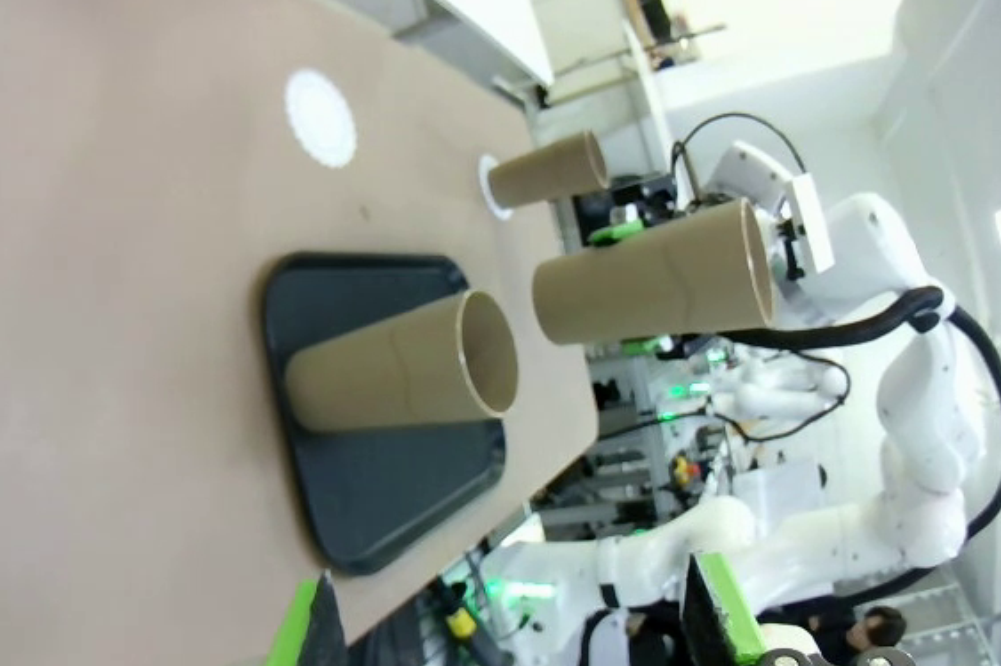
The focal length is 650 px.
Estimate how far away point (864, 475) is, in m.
4.169
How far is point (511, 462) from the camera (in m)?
0.781
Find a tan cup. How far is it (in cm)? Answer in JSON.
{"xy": [436, 363], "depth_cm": 39.2}
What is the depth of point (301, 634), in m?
0.106
